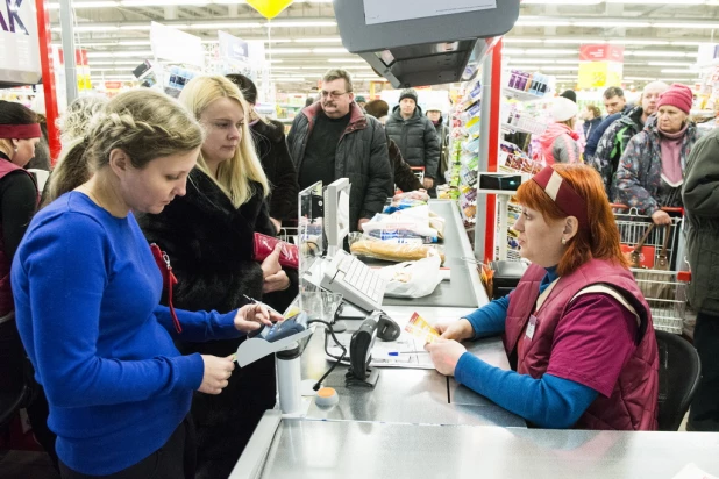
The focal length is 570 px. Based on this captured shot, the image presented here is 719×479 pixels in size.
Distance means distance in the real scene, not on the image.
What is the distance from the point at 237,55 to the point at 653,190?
535cm

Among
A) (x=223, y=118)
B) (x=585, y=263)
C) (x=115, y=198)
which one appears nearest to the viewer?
(x=115, y=198)

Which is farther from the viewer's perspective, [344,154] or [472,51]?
[344,154]

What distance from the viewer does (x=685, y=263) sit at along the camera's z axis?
365cm

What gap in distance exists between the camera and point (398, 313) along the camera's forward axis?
2197 mm

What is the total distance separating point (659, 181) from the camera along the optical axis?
4141 mm

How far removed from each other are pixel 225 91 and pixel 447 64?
832 millimetres

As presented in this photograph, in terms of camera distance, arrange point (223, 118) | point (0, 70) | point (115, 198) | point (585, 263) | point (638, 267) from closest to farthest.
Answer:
point (115, 198) < point (585, 263) < point (223, 118) < point (0, 70) < point (638, 267)

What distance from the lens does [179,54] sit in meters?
6.31

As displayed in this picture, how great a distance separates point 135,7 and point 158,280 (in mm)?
15289

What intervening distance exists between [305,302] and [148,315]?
0.69 m

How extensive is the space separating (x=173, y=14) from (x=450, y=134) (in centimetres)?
1083

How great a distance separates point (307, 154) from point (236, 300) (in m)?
2.26

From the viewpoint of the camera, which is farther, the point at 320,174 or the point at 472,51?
the point at 320,174

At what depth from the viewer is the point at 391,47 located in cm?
139

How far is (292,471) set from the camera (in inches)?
48.1

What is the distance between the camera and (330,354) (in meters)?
1.75

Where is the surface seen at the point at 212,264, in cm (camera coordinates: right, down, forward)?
(-51, 9, 197)

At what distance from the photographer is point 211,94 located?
6.51 feet

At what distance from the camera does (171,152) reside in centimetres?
125

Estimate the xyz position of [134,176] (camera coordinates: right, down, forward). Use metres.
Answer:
(-0.49, -0.14, 1.23)

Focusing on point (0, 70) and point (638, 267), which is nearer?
point (0, 70)

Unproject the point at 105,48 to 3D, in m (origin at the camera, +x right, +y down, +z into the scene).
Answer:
(-8.59, -6.46, 19.09)
